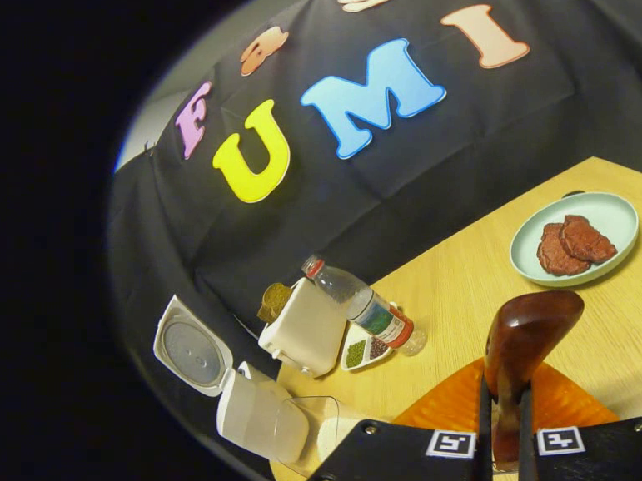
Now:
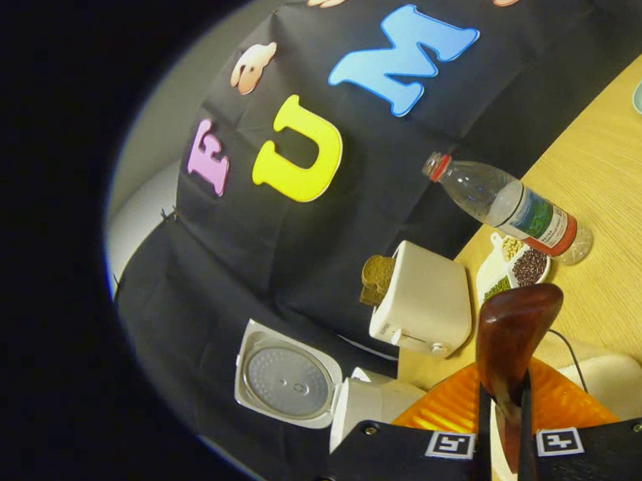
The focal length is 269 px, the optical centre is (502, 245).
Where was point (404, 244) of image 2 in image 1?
[303, 280]
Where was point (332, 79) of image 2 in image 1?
[304, 98]
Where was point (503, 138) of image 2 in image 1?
[420, 211]
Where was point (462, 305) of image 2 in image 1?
[332, 347]
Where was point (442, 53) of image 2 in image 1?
[402, 107]
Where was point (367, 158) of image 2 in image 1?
[304, 186]
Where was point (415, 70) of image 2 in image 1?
[371, 116]
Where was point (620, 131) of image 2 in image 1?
[497, 253]
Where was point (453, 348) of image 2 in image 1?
[319, 373]
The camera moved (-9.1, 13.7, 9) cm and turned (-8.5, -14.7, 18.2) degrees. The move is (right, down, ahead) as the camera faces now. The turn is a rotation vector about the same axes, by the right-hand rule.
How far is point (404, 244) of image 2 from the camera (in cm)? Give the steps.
In image 1: (303, 280)
Lens distortion: too large to triangulate
Depth by eye ≈ 50.4 cm
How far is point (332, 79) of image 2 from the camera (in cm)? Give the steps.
In image 1: (304, 98)
Lens distortion: too large to triangulate
Depth by eye ≈ 48.0 cm
